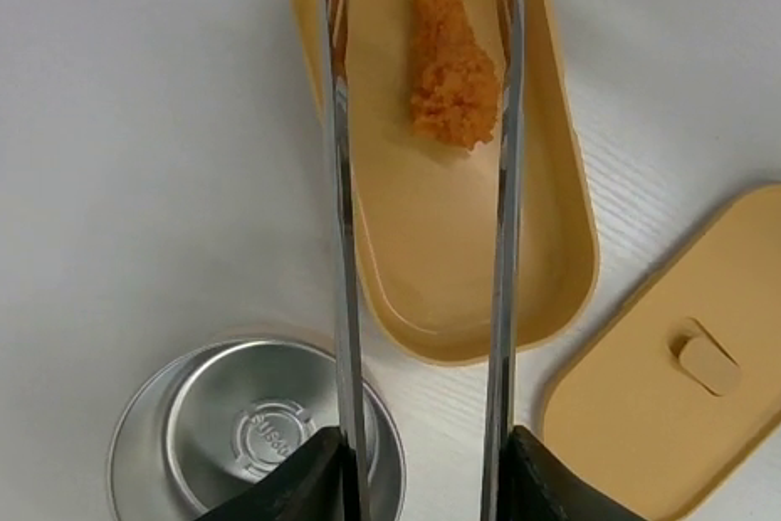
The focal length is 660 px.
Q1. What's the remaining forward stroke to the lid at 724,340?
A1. Still 13.8 cm.

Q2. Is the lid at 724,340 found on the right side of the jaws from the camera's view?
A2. Yes.

